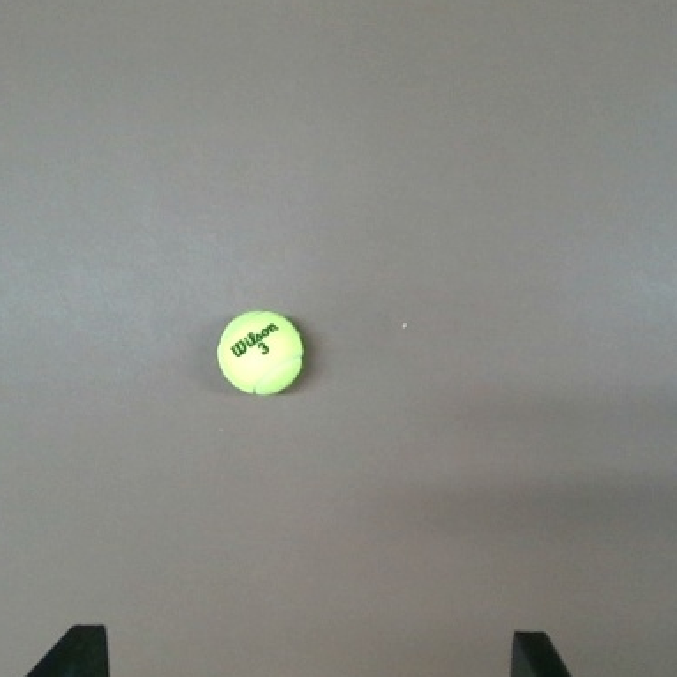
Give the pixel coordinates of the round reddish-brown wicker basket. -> no round reddish-brown wicker basket in this image
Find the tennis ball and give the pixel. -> (260, 354)
